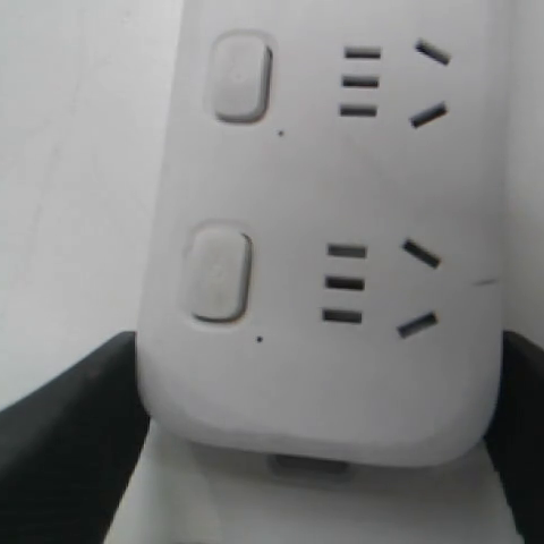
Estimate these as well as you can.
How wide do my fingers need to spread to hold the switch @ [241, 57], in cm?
1.2 centimeters
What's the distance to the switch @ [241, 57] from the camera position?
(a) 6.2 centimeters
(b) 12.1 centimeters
b
